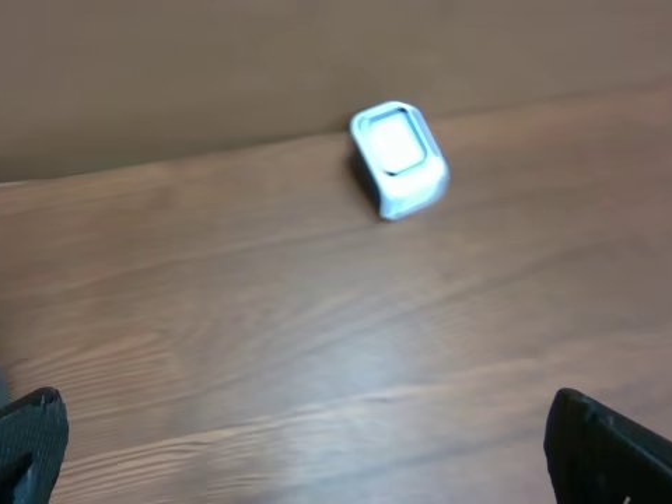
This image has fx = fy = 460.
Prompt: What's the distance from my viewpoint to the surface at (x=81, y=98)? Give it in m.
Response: The camera is 0.533 metres from the surface at (x=81, y=98).

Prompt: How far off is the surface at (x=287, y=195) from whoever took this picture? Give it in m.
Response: Estimated at 0.631 metres.

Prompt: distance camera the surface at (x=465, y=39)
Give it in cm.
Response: 60.9 centimetres, roughly.

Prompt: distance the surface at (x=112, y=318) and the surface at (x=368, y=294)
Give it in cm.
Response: 31.3 centimetres or so.

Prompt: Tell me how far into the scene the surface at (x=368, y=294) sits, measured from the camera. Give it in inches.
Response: About 22.4 inches from the camera.

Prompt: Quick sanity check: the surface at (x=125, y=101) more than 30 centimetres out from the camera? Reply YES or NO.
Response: YES

